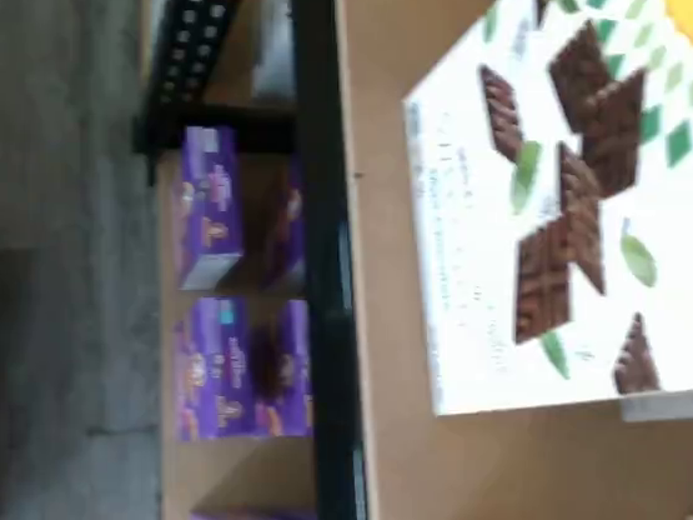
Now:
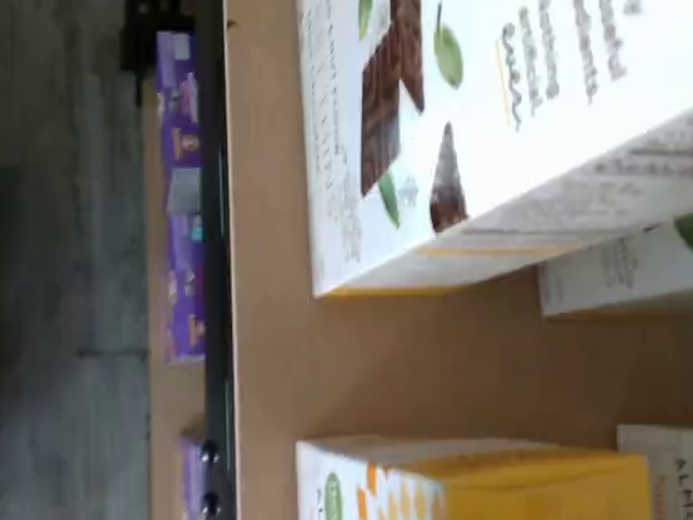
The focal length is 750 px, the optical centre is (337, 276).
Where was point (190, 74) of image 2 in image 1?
[218, 166]
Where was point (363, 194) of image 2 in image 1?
[517, 342]
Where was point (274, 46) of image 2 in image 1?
[392, 193]
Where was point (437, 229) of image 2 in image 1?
[622, 391]
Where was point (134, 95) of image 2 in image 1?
[146, 176]
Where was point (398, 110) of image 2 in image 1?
[570, 285]
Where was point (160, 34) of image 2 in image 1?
[190, 128]
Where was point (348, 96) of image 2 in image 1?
[495, 257]
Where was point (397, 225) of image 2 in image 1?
[566, 377]
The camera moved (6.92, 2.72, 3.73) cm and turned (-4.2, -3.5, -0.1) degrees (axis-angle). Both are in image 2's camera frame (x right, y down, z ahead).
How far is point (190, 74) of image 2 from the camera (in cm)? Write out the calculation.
Same point in image 1: (218, 166)
Lens distortion: small
Without the rotation = (218, 166) rotated by (4.2, 3.5, 0.1) degrees = (264, 110)
Shift in x = 264 − 190 = 74 px
Pixels from centre = 264 − 337 = -73 px
Depth = (focal length × move right − pixels from centre × move ahead) ÷ shift = (750 × 6.92 − (-73) × 3.73) ÷ 74 = (5190 − (-272.29)) ÷ 74 = 5462.29 ÷ 74 = 73.8 cm
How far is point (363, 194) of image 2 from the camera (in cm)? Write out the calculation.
Same point in image 1: (517, 342)
Lens distortion: small
Without the rotation = (517, 342) rotated by (4.2, 3.5, 0.1) degrees = (565, 288)
Shift in x = 565 − 363 = 202 px
Pixels from centre = 565 − 337 = 228 px
Depth = (focal length × move right − pixels from centre × move ahead) ÷ shift = (750 × 6.92 − 228 × 3.73) ÷ 202 = (5190 − 850.44) ÷ 202 = 4339.56 ÷ 202 = 21.5 cm
